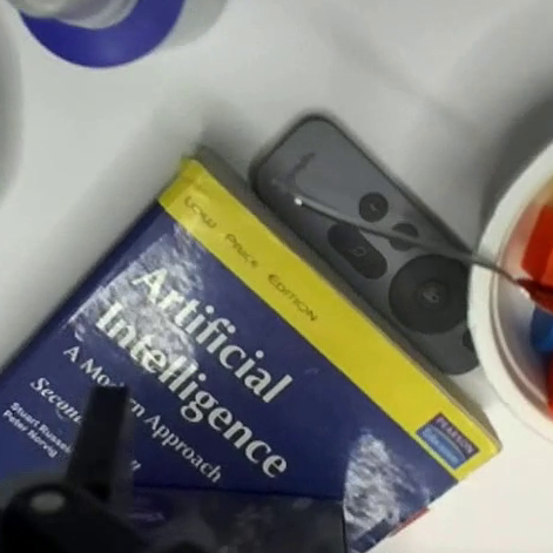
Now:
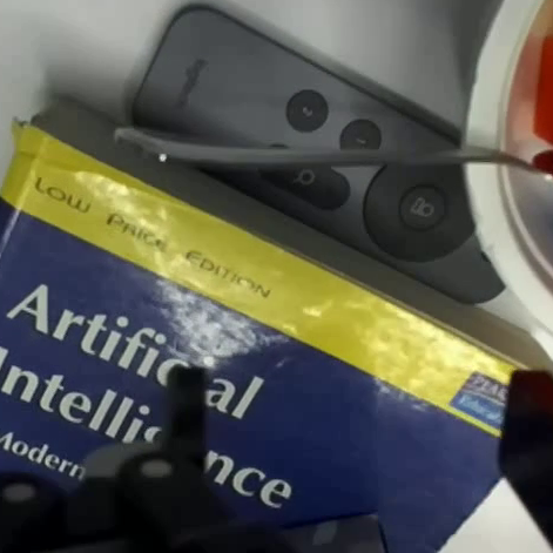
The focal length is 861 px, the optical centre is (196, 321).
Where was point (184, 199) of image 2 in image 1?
[279, 238]
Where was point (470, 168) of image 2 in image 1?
[475, 269]
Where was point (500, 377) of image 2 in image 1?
[456, 422]
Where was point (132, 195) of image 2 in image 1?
[246, 225]
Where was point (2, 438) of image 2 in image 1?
[93, 369]
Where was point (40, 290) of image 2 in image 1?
[161, 271]
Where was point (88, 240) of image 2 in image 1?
[207, 246]
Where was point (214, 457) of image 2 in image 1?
[238, 426]
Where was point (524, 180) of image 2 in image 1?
[507, 289]
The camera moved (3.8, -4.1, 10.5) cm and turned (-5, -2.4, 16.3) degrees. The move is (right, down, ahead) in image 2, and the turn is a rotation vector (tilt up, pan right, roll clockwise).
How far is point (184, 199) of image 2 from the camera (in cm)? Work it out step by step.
Same point in image 1: (279, 238)
Lens distortion: small
Without the rotation = (279, 238) rotated by (5, 2.4, -16.3) degrees = (279, 136)
Parallax in x = 279 - 184 = 95 px
Pixels from centre = 279 - 196 = 83 px
Depth = (focal length * move right - pixels from centre * move ahead) / parallax = (861 * 3.8 - 83 * 10.5) / 95 = (3271.8 - 871.5) / 95 = 2400.3 / 95 = 25.3 cm
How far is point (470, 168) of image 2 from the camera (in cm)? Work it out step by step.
Same point in image 1: (475, 269)
Lens distortion: small
Without the rotation = (475, 269) rotated by (5, 2.4, -16.3) degrees = (481, 109)
Parallax in y = 109 - 168 = -59 px
Pixels from centre = 109 - 321 = -212 px
Depth = (focal length * move down - pixels from centre * move ahead) / parallax = (861 * (-4.1) - (-212) * 10.5) / (-59) = (-3530.1 - (-2226)) / (-59) = -1304.1 / (-59) = 22.1 cm
